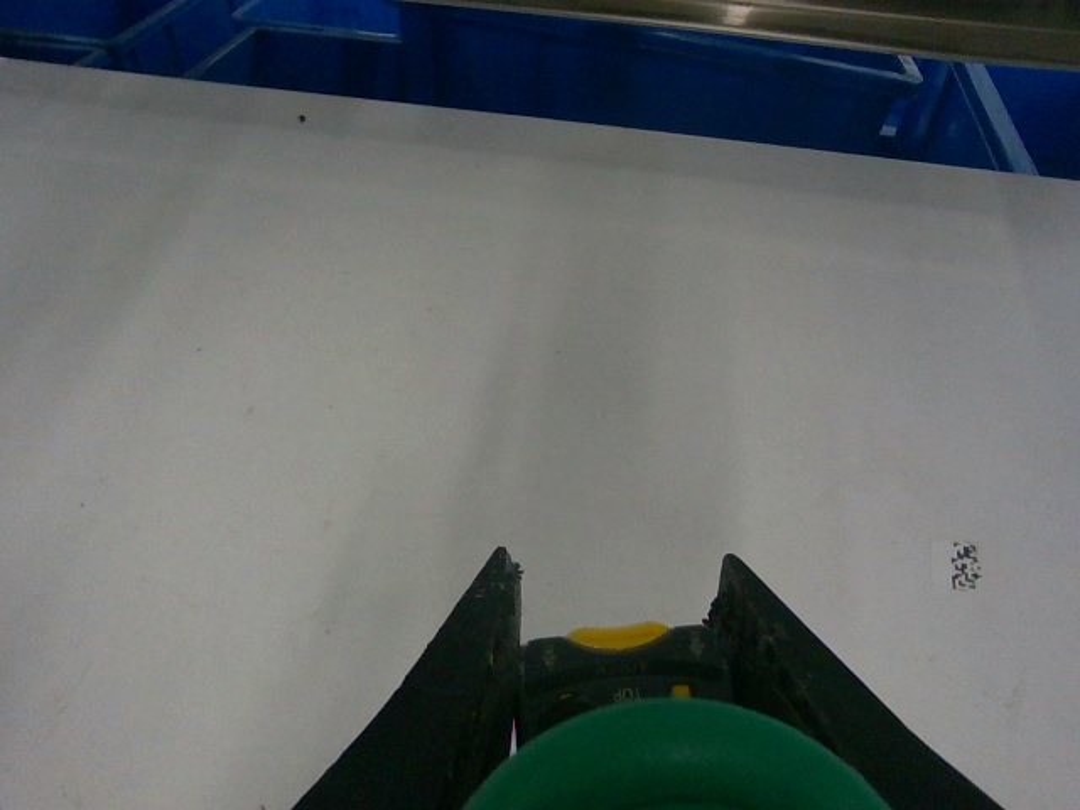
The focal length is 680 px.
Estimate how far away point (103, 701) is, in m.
0.21
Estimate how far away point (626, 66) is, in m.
0.61
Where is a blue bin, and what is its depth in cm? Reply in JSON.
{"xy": [714, 85], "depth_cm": 61.2}
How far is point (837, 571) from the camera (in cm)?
24.4
